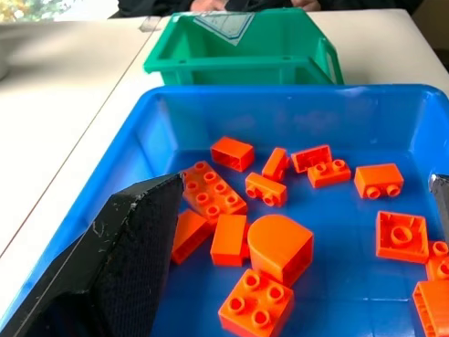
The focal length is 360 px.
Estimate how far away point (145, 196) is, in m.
0.073
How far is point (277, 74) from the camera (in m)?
0.295
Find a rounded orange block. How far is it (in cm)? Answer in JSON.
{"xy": [280, 244], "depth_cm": 20.6}
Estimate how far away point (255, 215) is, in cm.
25.5
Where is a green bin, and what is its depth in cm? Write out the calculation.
Pixel: (212, 43)
Edge pixels: (153, 48), (332, 45)
Apparent size = sqrt((332 - 153)^2 + (48 - 45)^2) = 179 px
Real size ≈ 17.6 cm
Depth = focal length * real size / apparent size = 360 * 17.6 / 179 = 35.4 cm
